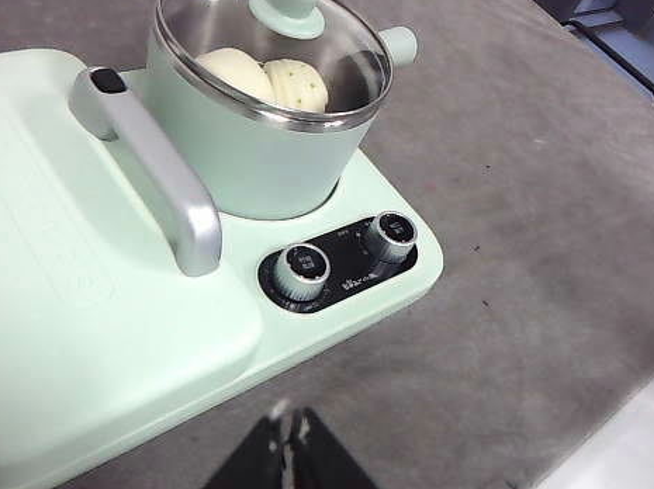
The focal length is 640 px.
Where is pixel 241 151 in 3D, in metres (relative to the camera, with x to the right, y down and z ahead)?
(-0.052, -0.056, 0.386)

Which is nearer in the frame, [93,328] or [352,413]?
[93,328]

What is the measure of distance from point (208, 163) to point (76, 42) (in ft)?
0.84

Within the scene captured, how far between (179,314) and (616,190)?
1.900 feet

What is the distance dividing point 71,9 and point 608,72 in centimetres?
70.7

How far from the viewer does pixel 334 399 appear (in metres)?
0.43

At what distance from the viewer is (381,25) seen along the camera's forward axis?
78.7 centimetres

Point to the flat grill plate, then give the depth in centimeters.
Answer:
(11, 222), 32.3 centimeters

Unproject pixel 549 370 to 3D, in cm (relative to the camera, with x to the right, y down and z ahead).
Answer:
(17.8, 10.1, 52.1)

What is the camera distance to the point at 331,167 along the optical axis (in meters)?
0.42

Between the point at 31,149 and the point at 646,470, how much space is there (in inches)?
18.98

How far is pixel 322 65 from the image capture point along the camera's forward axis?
43.8 cm

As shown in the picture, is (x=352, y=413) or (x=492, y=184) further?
(x=492, y=184)

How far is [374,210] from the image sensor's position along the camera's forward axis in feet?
1.58

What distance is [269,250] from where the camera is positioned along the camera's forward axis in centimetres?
41.8

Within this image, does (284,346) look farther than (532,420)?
No

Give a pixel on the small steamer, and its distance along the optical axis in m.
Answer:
(236, 149), 0.385 m

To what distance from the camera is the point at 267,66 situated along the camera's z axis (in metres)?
0.43

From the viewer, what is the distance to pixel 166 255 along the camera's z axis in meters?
0.34
